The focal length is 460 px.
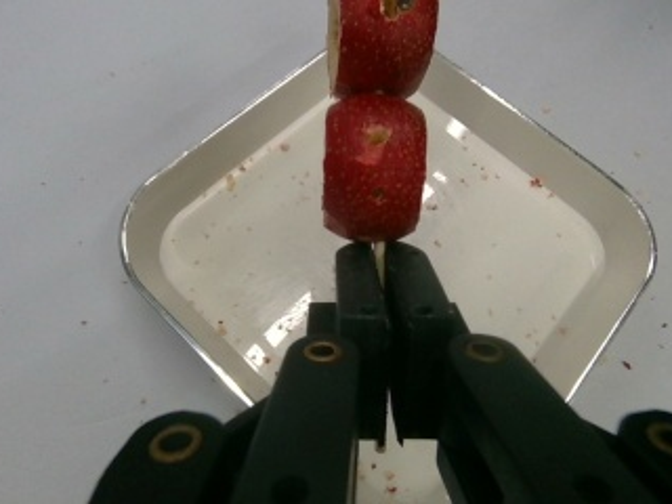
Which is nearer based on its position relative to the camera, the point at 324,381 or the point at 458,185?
the point at 324,381

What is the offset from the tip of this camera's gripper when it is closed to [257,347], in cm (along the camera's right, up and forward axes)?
(-3.5, -2.5, 4.0)

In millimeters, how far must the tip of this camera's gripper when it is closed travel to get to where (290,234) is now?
64

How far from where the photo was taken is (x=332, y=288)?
164mm

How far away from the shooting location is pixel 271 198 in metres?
0.176

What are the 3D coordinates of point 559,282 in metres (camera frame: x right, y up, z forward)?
(0.085, -0.012, 0.174)

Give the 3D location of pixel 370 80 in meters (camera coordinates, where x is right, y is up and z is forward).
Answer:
(0.006, 0.031, 0.082)

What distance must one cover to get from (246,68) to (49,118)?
0.278 feet

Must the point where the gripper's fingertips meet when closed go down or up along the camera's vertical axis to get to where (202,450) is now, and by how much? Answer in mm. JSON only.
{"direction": "down", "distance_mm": 17}

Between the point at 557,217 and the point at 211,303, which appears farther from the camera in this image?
the point at 557,217

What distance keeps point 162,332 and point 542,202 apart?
0.155 meters

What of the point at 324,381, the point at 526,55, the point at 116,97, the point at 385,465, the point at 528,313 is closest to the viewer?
the point at 324,381

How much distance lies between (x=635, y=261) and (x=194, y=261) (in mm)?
161

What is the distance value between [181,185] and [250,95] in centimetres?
5.8

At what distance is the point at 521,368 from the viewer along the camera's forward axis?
0.214 feet

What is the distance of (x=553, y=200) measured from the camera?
7.40 inches

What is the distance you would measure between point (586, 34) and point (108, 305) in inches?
10.16

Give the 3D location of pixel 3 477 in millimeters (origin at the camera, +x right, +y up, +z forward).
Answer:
(-100, -68, 134)

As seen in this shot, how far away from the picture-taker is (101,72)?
0.196 m

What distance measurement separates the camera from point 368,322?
77 millimetres

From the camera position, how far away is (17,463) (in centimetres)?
13.6

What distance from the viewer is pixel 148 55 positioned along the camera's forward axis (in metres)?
0.202

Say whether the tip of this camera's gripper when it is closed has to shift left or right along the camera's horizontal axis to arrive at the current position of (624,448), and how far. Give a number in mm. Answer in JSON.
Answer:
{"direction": "right", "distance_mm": 27}

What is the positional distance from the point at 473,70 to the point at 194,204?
145 millimetres

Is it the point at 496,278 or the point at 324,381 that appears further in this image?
the point at 496,278

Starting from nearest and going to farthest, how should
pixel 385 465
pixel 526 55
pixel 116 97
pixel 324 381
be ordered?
pixel 324 381, pixel 385 465, pixel 116 97, pixel 526 55

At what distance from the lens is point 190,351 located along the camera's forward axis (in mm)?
154
